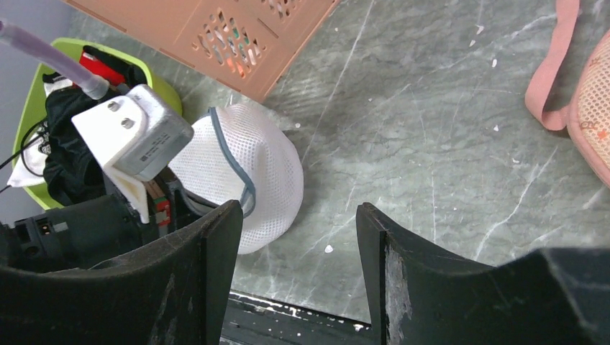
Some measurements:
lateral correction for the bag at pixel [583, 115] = right
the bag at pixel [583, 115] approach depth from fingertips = 10.9 centimetres
